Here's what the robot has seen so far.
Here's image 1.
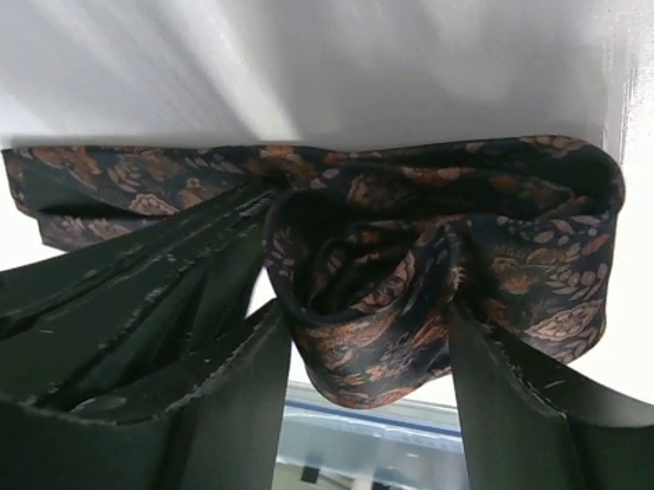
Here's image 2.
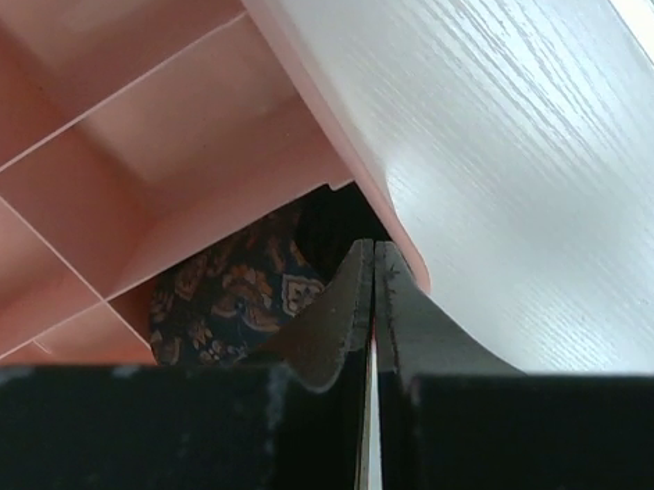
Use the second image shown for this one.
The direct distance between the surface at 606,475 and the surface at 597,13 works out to 24.9 centimeters.
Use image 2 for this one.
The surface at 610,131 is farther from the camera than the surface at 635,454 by 21.7 centimeters.
